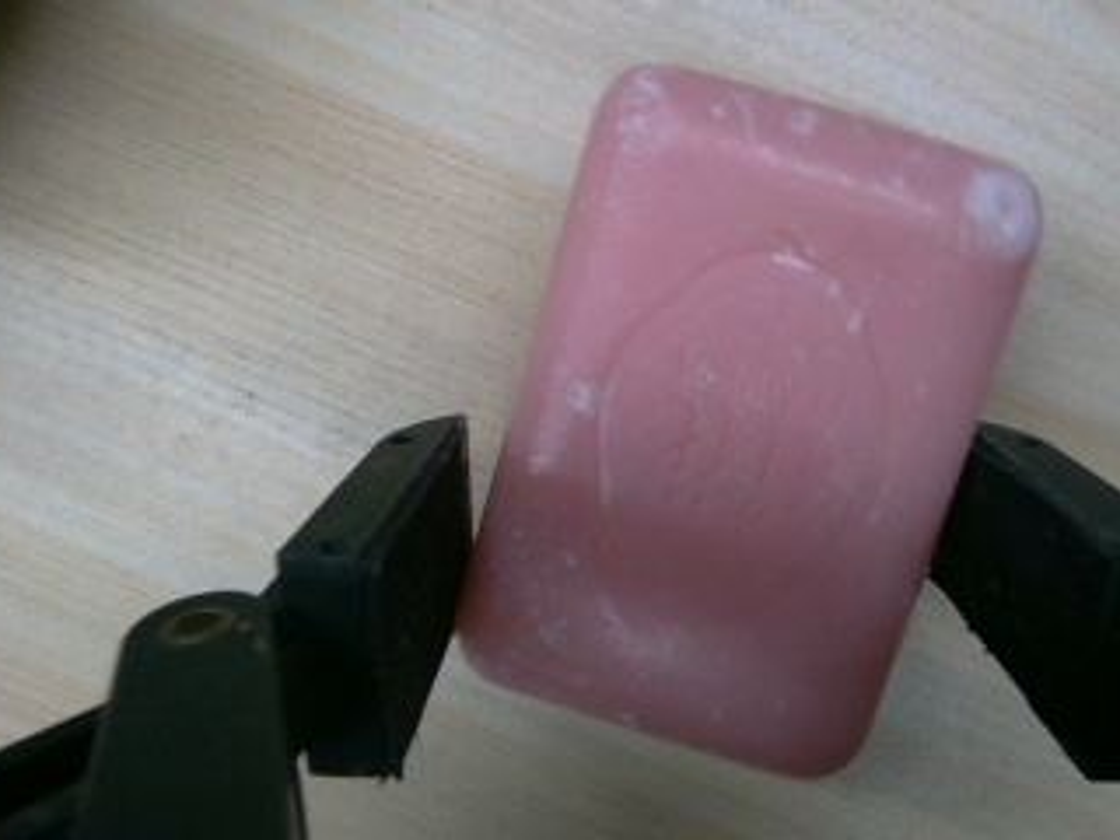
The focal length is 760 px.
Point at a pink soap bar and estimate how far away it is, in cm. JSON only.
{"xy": [799, 246], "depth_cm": 7.3}
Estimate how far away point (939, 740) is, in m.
0.118
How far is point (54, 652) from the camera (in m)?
0.124
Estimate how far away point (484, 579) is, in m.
0.080
